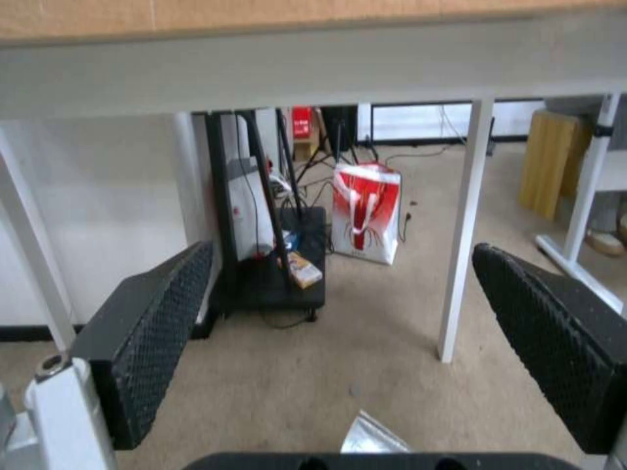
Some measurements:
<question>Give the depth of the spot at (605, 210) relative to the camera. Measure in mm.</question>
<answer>1365 mm.</answer>
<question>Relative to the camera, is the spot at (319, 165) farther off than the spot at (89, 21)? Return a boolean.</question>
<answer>True</answer>
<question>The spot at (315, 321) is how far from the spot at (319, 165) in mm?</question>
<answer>1489 mm.</answer>
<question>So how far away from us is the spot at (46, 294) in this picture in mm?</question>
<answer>943 mm.</answer>
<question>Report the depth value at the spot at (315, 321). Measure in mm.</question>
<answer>1128 mm.</answer>
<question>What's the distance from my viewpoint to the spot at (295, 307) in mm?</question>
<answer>1095 mm.</answer>
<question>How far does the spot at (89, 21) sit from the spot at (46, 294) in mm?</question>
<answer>1062 mm.</answer>
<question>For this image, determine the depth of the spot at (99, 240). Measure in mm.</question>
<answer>967 mm.</answer>
